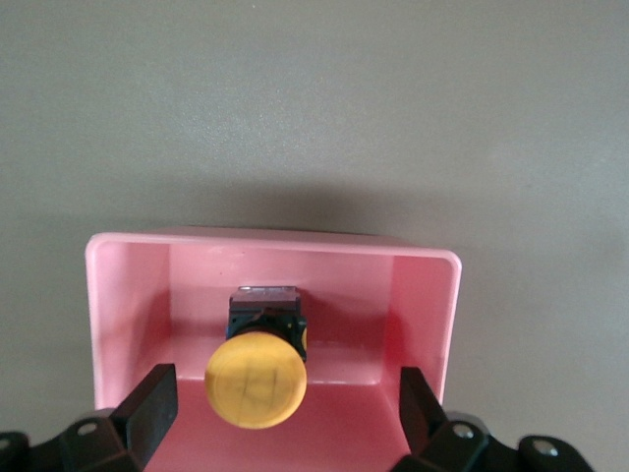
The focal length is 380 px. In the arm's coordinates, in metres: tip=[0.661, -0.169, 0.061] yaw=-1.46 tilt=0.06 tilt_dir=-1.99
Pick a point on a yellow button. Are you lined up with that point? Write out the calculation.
Yellow button: pixel (256, 379)
Spot straight below the gripper: (291, 376)
Gap right in the image ≈ -0.013 m
Gap up in the image ≈ 0.009 m
Image right, in the arm's axes = (cos(yaw), sin(yaw)) = (cos(-1.46), sin(-1.46)) = (0.111, -0.994)
Image up, in the arm's axes = (-sin(yaw), cos(yaw)) = (0.994, 0.111)
Move = gap right × image right + gap up × image up = -0.013 × (0.111, -0.994) + 0.009 × (0.994, 0.111) = (0.008, 0.014) m
Target = tip + move = (0.661, -0.169) + (0.008, 0.014) = (0.669, -0.155) m
Length of the move = √(0.008² + 0.014²) = 0.016 m
Lined up (within 0.02 m)? 0.016 < 0.02, so yes
